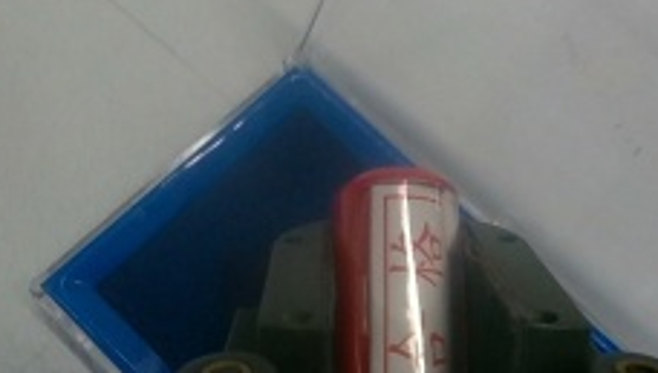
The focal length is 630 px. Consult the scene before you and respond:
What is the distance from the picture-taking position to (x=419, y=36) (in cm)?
19.0

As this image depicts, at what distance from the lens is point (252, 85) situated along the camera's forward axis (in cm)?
17.9

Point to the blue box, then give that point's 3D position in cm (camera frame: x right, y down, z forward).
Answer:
[206, 253], at (-2.8, 1.6, 14.5)

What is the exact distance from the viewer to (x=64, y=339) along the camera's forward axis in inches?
5.91

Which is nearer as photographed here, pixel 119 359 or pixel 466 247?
pixel 466 247

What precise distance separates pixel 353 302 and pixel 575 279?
9.9cm

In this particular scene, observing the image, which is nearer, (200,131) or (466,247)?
(466,247)

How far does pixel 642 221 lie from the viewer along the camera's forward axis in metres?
0.175

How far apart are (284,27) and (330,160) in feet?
0.170

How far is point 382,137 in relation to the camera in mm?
159

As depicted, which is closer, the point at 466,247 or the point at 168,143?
the point at 466,247

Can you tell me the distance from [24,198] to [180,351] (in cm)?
6.2

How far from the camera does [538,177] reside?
177 millimetres

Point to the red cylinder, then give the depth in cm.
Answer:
(399, 313), 8.9 cm

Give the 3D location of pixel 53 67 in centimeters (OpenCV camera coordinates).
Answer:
(-7.6, -3.2, 17.6)

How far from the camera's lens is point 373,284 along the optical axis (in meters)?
0.091

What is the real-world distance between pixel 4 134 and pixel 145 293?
0.064 m

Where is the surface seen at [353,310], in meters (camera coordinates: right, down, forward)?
(0.004, 0.018, 0.091)

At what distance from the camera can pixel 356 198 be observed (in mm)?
100
